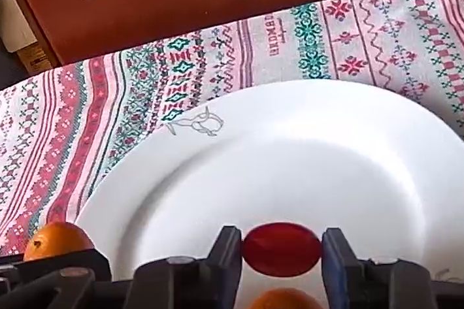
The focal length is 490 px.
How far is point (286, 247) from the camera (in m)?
0.141
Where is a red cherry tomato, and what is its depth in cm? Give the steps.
Location: (279, 249)
Edge pixels: (281, 222), (281, 277)
Span in pixels = 277 - 222 = 55 px
True span ≈ 1.7 cm
Distance = focal length × true span / span in pixels = 490 × 1.7 / 55 = 15.1 cm
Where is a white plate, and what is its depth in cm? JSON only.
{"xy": [319, 155], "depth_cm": 25.3}
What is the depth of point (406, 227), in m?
0.205
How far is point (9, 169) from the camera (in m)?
0.329
